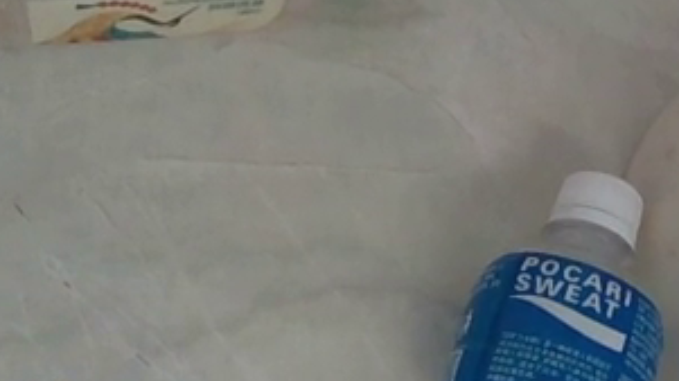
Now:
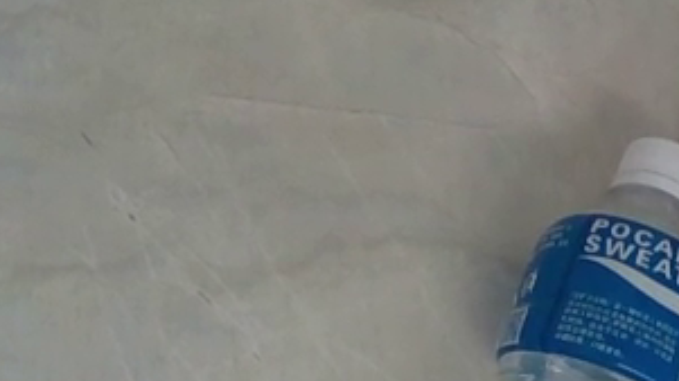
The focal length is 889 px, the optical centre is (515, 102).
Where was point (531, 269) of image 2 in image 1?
[467, 311]
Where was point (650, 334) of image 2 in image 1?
[581, 370]
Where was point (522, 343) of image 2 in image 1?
out of view
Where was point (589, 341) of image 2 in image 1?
[520, 380]
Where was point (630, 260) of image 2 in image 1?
[559, 296]
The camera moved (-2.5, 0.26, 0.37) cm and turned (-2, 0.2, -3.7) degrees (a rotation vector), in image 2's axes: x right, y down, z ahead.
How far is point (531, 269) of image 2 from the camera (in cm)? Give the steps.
Same point in image 1: (467, 311)
Lens distortion: small
Without the rotation = (467, 311) rotated by (2, -0.2, 3.7) degrees = (452, 275)
Shift in x = 452 - 531 = -79 px
Pixels from centre = 452 - 515 = -63 px
Depth = (focal length * move right - pixels from centre * move ahead) / shift = (889 * (-2.5) - (-63) * 0.37) / (-79) = (-2222.5 - (-23.31)) / (-79) = -2199.19 / (-79) = 27.8 cm
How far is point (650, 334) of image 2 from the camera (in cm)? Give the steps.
Same point in image 1: (581, 370)
Lens distortion: small
Without the rotation = (581, 370) rotated by (2, -0.2, 3.7) degrees = (561, 340)
Shift in x = 561 - 650 = -89 px
Pixels from centre = 561 - 515 = 46 px
Depth = (focal length * move right - pixels from centre * move ahead) / shift = (889 * (-2.5) - 46 * 0.37) / (-89) = (-2222.5 - 17.02) / (-89) = -2239.52 / (-89) = 25.2 cm
